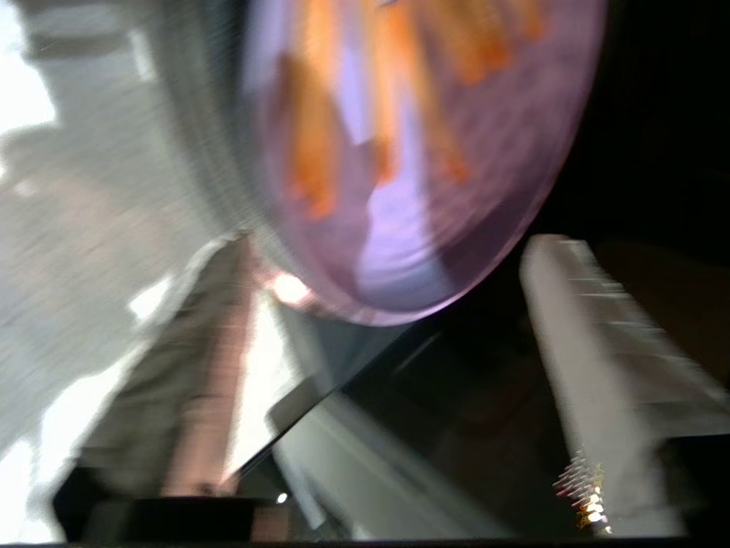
**What's the distance from my viewpoint to the spot at pixel 140,142?**
20.5 cm

**Which is further into the scene, the spot at pixel 91,167 or the spot at pixel 315,494?**
the spot at pixel 315,494

**At what distance from the camera does the spot at pixel 65,221 appear?**
19.7 cm

